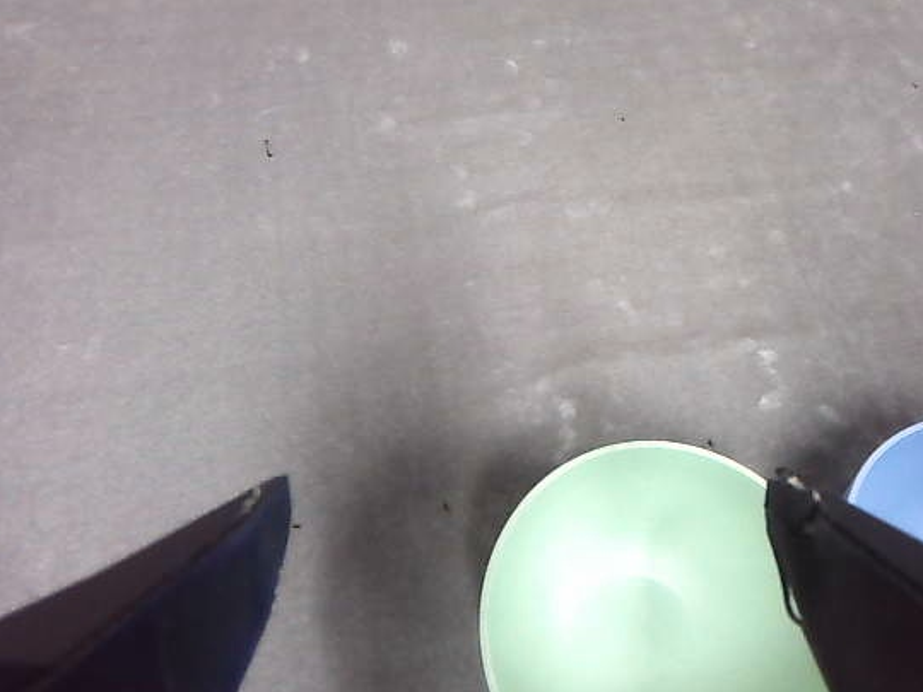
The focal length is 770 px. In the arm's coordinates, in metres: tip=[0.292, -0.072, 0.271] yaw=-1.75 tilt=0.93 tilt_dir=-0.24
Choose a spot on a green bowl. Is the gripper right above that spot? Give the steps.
Green bowl: pixel (638, 631)
Spot straight below the gripper: (495, 690)
Gap right in the image ≈ 0.069 m
Gap up in the image ≈ 0.035 m
Image right, in the arm's axes = (cos(yaw), sin(yaw)) = (cos(-1.75), sin(-1.75)) = (-0.178, -0.984)
Image up, in the arm's axes = (-sin(yaw), cos(yaw)) = (0.984, -0.178)
Move = gap right · image right + gap up · image up = 0.069 · (-0.178, -0.984) + 0.035 · (0.984, -0.178) = (0.022, -0.074) m
Goal = tip + move = (0.292, -0.072) + (0.022, -0.074) = (0.314, -0.146) m
Length of the move = √(0.022² + (-0.074)²) = 0.077 m
Lined up (within 0.02 m)? 0.077 ≥ 0.02, so no
